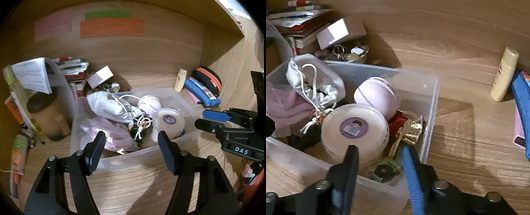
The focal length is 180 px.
the spot at x=456, y=92 z distance from camera:
32.9 centimeters
d_depth(the spot at x=455, y=123, the tape roll near x=354, y=130):
10.1 centimeters
more remote of the spot at x=345, y=4 and the spot at x=508, y=186:
the spot at x=345, y=4
